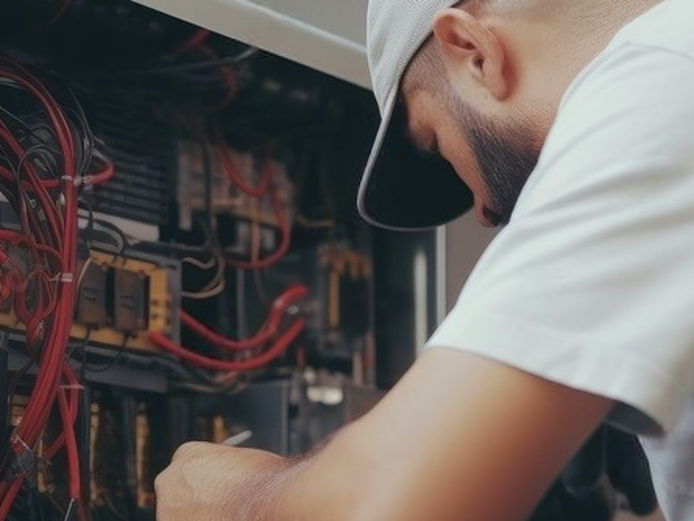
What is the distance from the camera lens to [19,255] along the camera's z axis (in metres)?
1.55

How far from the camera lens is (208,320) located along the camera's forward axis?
1.86 metres

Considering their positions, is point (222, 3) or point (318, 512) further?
point (222, 3)

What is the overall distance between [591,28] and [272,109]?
0.72 m

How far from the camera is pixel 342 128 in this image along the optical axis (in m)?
1.99

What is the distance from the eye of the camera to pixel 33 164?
5.16 ft

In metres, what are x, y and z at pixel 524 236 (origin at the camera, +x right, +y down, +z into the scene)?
(0.10, -0.01, 0.92)

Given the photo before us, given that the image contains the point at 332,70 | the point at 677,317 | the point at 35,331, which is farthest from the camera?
the point at 332,70

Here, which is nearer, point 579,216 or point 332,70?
point 579,216

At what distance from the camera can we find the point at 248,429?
72.5 inches

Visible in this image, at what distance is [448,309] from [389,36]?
0.72 metres

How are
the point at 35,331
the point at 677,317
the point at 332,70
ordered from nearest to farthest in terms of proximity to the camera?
the point at 677,317 → the point at 35,331 → the point at 332,70

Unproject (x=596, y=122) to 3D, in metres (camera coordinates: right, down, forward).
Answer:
(0.14, -0.08, 0.93)

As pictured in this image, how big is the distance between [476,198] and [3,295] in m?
0.45

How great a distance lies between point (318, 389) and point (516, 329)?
981 mm

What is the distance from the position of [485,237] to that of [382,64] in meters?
0.79

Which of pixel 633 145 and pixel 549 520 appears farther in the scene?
pixel 549 520

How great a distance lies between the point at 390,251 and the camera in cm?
205

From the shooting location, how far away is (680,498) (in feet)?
3.56

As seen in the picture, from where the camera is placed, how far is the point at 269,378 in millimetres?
1878

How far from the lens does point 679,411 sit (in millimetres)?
887

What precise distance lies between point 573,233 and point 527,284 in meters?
0.04

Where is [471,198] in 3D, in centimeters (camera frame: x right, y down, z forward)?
(12, -6, 158)
